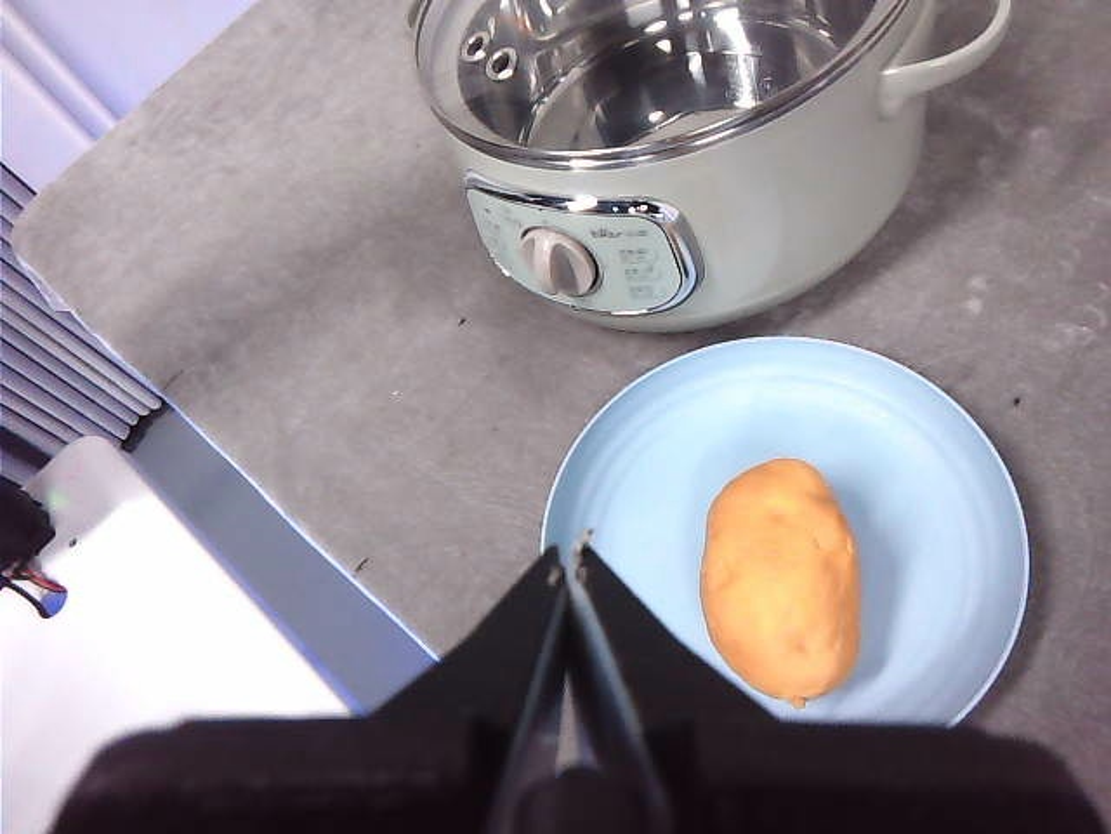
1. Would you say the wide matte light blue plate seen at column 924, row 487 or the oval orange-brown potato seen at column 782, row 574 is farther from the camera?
The wide matte light blue plate.
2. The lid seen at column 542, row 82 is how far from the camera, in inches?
18 inches.
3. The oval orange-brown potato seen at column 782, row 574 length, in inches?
4 inches.
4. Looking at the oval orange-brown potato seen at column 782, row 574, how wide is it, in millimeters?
58 millimeters.
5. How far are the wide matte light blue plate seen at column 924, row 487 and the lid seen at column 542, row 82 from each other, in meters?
0.30 meters.
